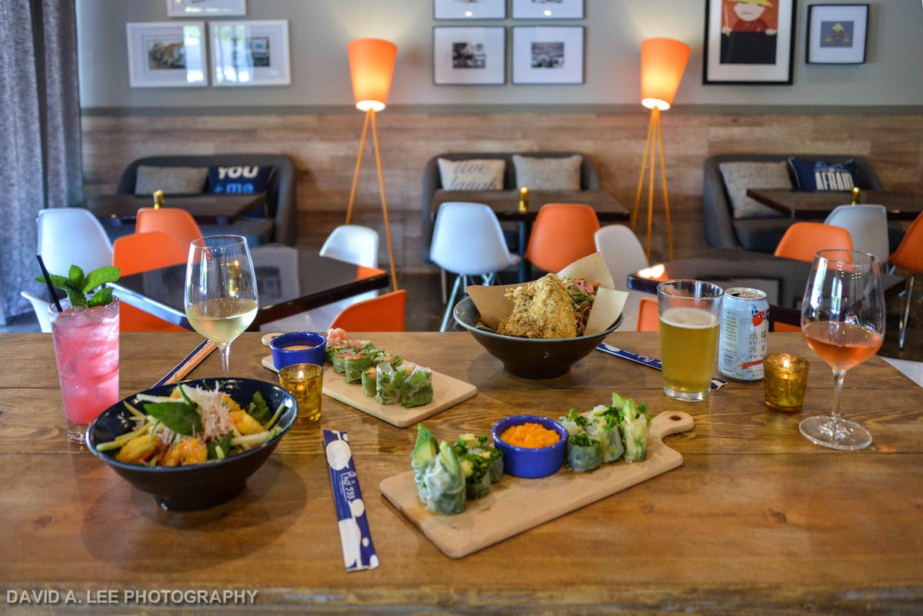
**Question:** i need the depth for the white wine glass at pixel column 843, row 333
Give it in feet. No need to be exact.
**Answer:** 5 ft.

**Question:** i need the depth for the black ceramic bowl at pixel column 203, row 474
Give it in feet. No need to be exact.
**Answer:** 4 ft.

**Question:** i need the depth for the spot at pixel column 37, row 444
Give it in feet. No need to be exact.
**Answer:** 5 ft.

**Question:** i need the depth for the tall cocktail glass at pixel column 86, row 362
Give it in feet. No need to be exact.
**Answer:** 5 ft.

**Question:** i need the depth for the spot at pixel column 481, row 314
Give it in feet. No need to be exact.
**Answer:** 6 ft.

